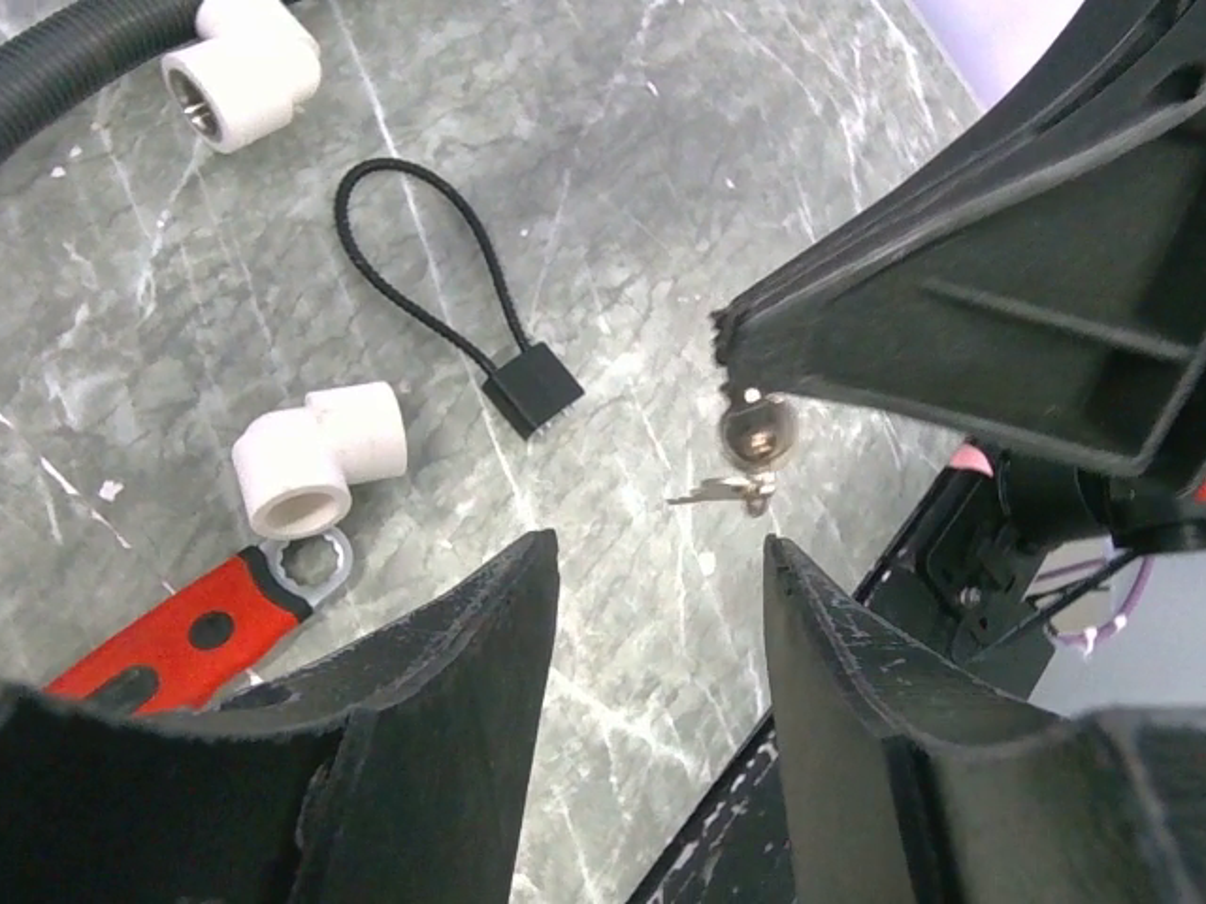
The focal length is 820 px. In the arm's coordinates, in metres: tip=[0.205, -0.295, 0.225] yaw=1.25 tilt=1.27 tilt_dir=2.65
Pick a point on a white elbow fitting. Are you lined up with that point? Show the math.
White elbow fitting: pixel (319, 447)
Spot straight below the gripper: (411, 651)
Gap right in the picture ≈ -0.049 m
Gap up in the picture ≈ 0.064 m
Picture right, in the arm's axes = (cos(yaw), sin(yaw)) = (cos(1.25), sin(1.25)) = (0.315, 0.949)
Picture up, in the arm's axes = (-sin(yaw), cos(yaw)) = (-0.949, 0.315)
Move = gap right * picture right + gap up * picture up = -0.049 * (0.315, 0.949) + 0.064 * (-0.949, 0.315) = (-0.076, -0.026) m
Target = tip + move = (0.205, -0.295) + (-0.076, -0.026) = (0.129, -0.321) m
Length of the move = sqrt((-0.076)^2 + (-0.026)^2) = 0.080 m
Lined up (within 0.02 m)? 0.080 >= 0.02, so no
